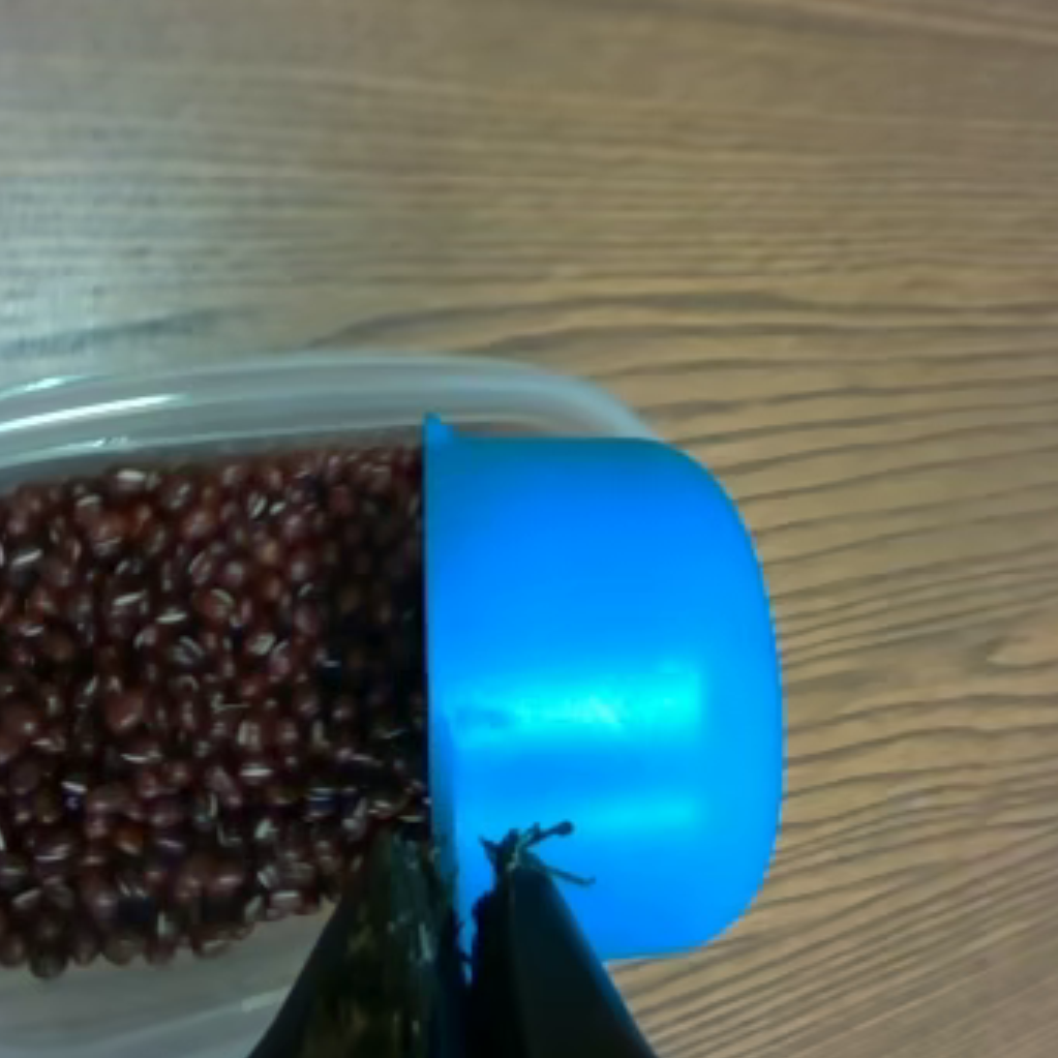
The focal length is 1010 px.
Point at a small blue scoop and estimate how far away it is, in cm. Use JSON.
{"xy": [603, 662], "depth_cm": 11.7}
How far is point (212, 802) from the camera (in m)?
0.177
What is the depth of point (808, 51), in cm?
29.8
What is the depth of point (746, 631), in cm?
12.3
